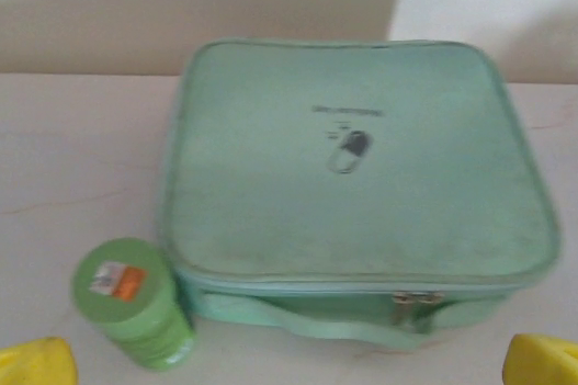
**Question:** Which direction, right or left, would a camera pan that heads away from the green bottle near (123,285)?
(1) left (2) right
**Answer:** 2

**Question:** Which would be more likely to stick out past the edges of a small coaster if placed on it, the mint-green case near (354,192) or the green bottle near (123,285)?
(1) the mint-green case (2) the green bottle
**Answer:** 1

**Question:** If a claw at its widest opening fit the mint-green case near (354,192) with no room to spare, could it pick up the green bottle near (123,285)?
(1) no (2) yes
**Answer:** 2

